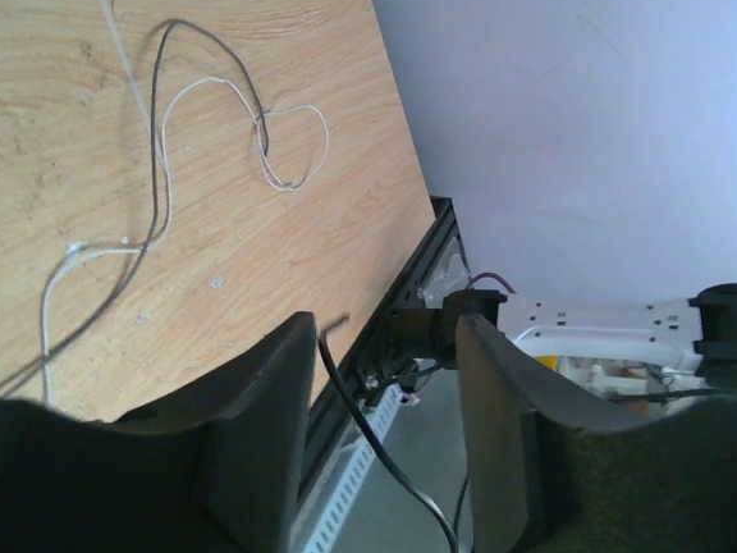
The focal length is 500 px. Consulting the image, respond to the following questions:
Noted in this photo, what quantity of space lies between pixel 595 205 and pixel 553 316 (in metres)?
0.327

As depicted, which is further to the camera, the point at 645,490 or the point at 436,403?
the point at 436,403

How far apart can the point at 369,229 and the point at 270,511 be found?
540 millimetres

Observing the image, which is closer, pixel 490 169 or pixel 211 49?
pixel 211 49

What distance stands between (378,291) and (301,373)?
513 millimetres

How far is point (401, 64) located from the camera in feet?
2.512

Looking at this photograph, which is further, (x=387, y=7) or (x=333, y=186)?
(x=387, y=7)

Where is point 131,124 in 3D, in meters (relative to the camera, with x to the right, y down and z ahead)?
(-0.164, -0.105, 0.348)

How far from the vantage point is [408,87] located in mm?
782

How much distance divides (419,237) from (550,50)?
317 millimetres

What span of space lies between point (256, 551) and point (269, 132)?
0.431 meters

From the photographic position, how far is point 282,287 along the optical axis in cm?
47.6

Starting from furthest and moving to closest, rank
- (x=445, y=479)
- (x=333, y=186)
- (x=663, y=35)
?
(x=445, y=479)
(x=663, y=35)
(x=333, y=186)

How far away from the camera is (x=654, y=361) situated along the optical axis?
1.593ft

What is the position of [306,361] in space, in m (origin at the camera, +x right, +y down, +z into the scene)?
(-0.016, 0.022, 0.133)

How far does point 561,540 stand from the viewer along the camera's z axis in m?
0.065

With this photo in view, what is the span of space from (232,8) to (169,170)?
171mm

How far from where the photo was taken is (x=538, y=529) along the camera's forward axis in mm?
69

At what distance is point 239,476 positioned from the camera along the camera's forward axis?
76 mm

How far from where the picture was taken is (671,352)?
469 millimetres

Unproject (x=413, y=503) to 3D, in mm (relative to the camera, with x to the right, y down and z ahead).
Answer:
(62, 308, 681)

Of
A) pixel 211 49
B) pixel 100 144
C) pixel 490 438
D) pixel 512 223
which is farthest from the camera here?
pixel 512 223

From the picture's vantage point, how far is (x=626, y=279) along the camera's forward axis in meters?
0.817
